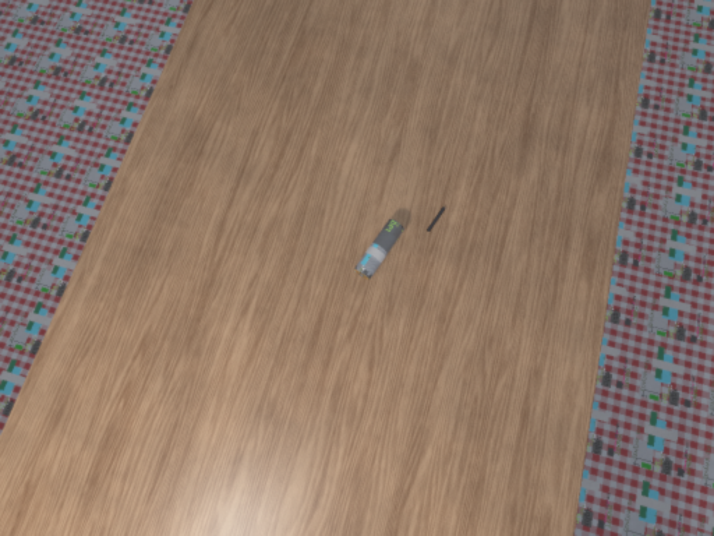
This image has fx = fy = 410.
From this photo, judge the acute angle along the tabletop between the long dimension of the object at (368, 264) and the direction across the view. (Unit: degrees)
55°

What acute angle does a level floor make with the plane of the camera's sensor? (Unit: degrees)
14°

